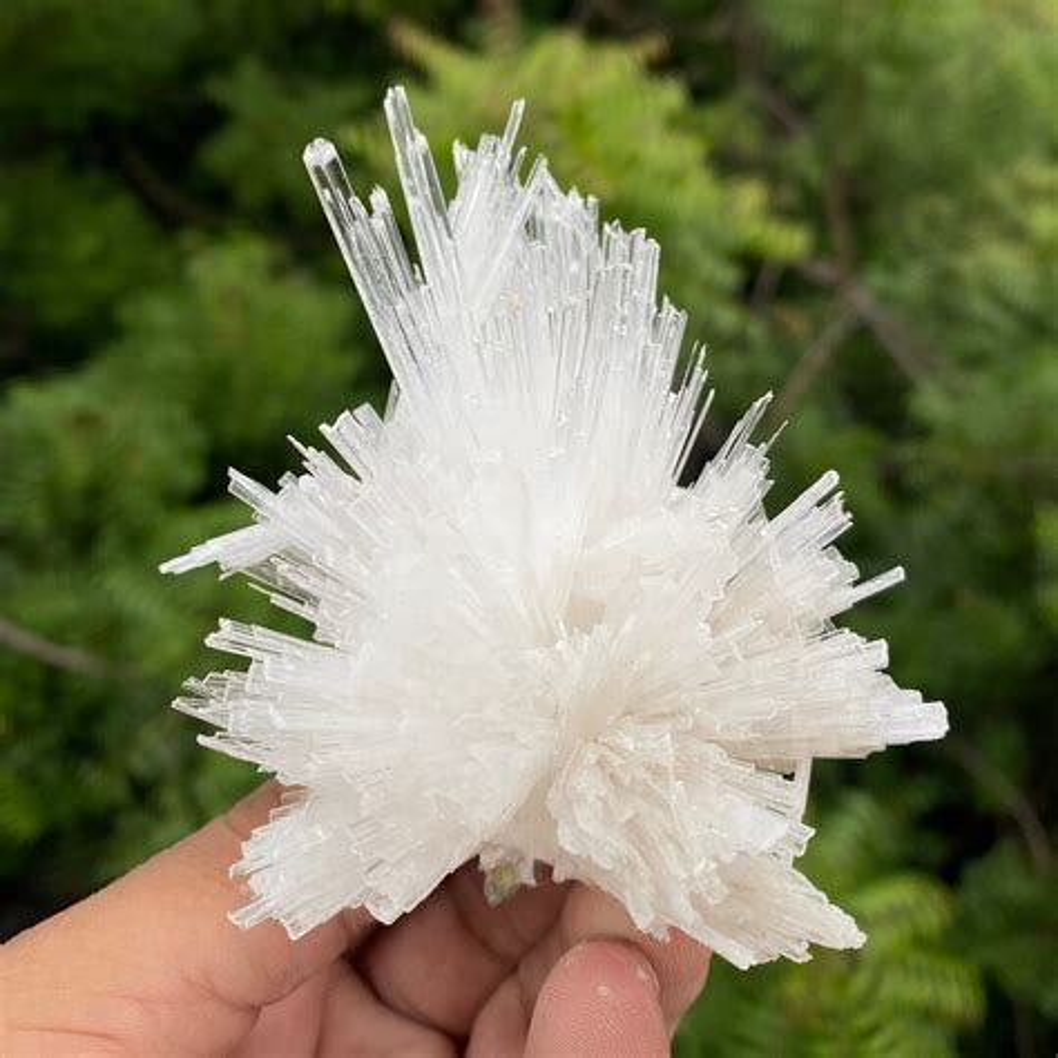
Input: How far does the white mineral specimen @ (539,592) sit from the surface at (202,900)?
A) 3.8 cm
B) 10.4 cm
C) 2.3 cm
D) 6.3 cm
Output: D)
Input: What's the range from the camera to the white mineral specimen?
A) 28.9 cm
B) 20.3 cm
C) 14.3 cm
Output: B)
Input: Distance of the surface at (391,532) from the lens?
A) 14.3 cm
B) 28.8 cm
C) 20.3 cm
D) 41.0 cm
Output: C)
